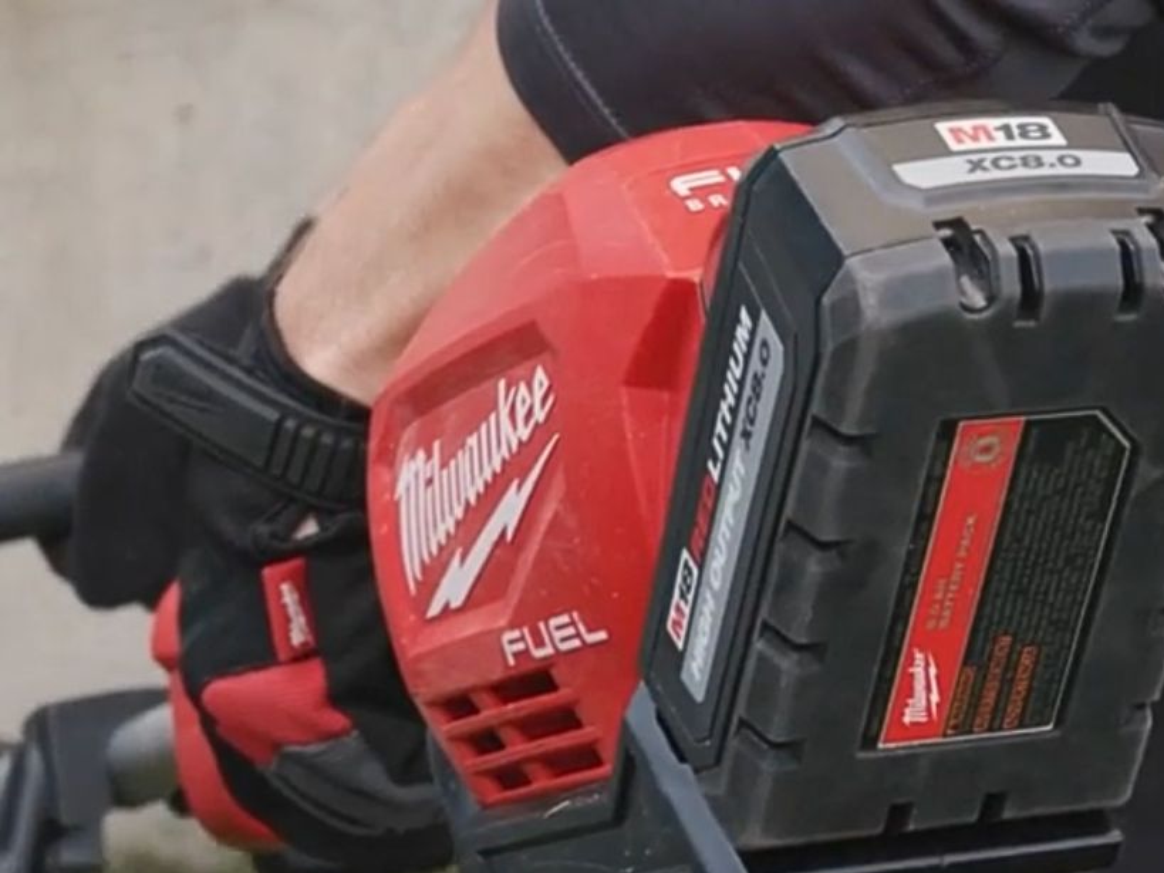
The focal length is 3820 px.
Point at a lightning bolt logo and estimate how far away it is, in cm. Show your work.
Position in the image: (488, 539)
Opposite edges: (429, 619), (557, 434)
Apparent span = sqrt((557 - 429)^2 + (619 - 434)^2) = 225 px
Physical span: about 5.2 cm
Depth = focal length * physical span / apparent span = 3820 * 5.2 / 225 = 88.3 cm
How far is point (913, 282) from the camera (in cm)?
74.3
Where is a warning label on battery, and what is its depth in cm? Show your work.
Position in the image: (1001, 576)
Opposite edges: (933, 741), (1063, 414)
Apparent span = sqrt((1063 - 933)^2 + (741 - 414)^2) = 352 px
Physical span: about 7.2 cm
Depth = focal length * physical span / apparent span = 3820 * 7.2 / 352 = 78.1 cm
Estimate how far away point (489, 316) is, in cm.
88.4
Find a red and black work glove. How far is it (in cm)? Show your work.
Position in the image: (260, 577)
Opposite edges: (162, 330), (371, 868)
Apparent span = sqrt((371 - 162)^2 + (868 - 330)^2) = 577 px
Physical span: about 15.3 cm
Depth = focal length * physical span / apparent span = 3820 * 15.3 / 577 = 101.3 cm
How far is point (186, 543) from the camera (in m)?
1.044
